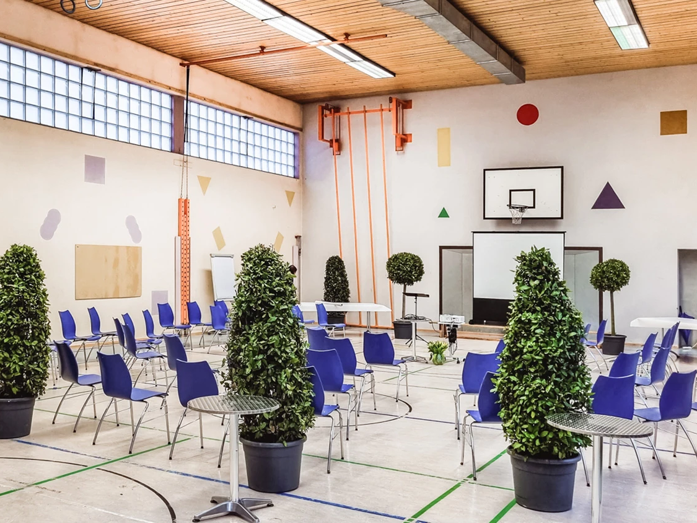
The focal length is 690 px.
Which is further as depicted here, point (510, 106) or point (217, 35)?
point (510, 106)

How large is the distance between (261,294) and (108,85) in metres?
8.98

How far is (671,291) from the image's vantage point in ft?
43.3

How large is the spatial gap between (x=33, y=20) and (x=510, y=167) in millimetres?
9377

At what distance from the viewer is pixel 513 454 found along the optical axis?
420 cm

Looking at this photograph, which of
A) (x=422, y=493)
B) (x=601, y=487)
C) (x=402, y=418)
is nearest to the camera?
(x=601, y=487)

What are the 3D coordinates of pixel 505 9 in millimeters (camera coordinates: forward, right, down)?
(10178, 2340, -3745)

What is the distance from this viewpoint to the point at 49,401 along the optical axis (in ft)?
24.7

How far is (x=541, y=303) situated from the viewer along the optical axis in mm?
4241

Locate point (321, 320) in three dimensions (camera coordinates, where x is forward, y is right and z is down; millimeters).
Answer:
(12090, -480, 1032)

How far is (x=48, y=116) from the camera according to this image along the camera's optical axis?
11.0 m

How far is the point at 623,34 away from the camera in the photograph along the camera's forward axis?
1069cm

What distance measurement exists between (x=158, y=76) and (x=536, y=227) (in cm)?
812

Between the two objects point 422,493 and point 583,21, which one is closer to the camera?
point 422,493

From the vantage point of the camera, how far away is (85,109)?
38.1ft

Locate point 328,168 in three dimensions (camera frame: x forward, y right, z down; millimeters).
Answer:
(16661, -496, -2265)

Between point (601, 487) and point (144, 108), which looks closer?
point (601, 487)

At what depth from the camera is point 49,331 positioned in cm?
599

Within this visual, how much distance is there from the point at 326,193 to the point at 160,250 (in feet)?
16.3

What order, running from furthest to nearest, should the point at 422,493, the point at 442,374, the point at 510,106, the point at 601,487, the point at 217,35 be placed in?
the point at 510,106 → the point at 217,35 → the point at 442,374 → the point at 422,493 → the point at 601,487

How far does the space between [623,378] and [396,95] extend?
12.0 meters

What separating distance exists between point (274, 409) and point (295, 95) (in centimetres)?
1301

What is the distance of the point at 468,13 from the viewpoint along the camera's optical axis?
10416mm
